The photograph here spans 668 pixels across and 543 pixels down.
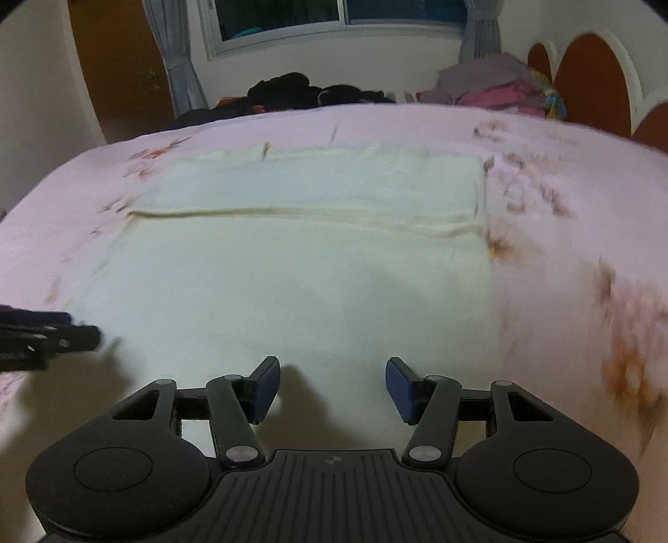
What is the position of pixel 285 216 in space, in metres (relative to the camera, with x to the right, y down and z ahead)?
(-0.042, -0.065, 0.281)

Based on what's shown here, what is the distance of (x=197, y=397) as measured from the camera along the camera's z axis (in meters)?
0.09

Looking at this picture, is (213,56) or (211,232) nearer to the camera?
(211,232)

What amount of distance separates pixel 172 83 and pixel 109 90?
74.3 centimetres

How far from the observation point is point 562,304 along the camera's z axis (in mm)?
185

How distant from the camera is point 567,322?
0.17m

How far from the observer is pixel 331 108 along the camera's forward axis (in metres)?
0.52

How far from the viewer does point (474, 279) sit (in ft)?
0.68

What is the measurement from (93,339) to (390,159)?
0.35 meters

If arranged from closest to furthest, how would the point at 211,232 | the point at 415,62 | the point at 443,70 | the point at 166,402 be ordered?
the point at 166,402 < the point at 211,232 < the point at 443,70 < the point at 415,62

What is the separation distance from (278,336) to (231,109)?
136.7cm

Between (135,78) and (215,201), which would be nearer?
(215,201)

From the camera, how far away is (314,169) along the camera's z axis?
0.34 m

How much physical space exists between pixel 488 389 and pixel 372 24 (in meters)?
2.09

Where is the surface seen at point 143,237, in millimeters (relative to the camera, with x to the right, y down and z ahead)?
(-204, -56, 295)

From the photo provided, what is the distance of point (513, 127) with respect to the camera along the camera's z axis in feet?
1.37

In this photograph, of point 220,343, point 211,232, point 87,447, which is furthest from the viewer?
point 211,232

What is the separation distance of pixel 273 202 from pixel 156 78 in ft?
7.51

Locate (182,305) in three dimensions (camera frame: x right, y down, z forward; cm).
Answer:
(-11.3, 1.4, 21.9)

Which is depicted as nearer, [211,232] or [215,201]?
[211,232]

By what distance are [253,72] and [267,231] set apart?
6.550ft

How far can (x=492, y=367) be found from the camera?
16.2cm

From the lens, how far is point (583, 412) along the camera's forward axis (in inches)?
5.13
